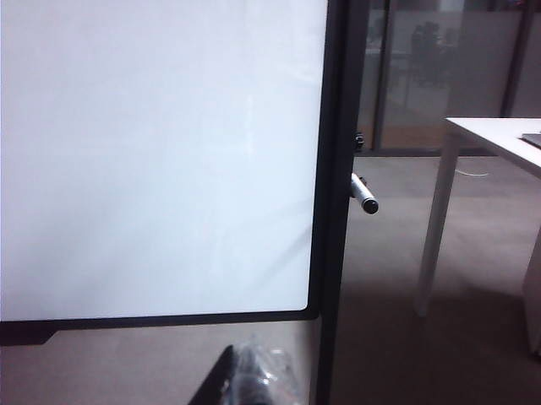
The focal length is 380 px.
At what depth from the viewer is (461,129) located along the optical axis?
1.125m

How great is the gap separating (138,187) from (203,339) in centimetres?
110.3

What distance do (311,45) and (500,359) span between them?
136.5 centimetres

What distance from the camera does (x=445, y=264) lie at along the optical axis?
5.960 feet

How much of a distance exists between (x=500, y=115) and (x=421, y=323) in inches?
91.08

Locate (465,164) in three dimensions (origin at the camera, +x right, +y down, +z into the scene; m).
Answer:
(1.564, -0.307, 3.181)

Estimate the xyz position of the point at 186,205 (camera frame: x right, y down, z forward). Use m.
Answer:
(-0.098, 0.005, 0.422)

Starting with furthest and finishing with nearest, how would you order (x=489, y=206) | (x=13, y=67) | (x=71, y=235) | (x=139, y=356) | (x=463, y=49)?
1. (x=463, y=49)
2. (x=489, y=206)
3. (x=139, y=356)
4. (x=71, y=235)
5. (x=13, y=67)

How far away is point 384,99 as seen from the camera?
297.3 centimetres

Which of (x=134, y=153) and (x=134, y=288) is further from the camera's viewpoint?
(x=134, y=288)

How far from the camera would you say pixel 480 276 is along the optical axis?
68.24 inches

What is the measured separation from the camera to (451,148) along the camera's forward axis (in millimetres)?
1209

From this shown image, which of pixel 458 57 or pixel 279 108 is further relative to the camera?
pixel 458 57

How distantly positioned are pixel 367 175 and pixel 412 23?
3.685 feet

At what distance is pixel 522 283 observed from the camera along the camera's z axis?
1.675 metres

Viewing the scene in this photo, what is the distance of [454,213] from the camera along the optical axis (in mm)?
2312

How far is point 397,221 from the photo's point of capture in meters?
2.204

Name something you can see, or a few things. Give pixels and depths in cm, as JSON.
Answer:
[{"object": "whiteboard stand", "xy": [363, 194], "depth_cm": 39.0}]
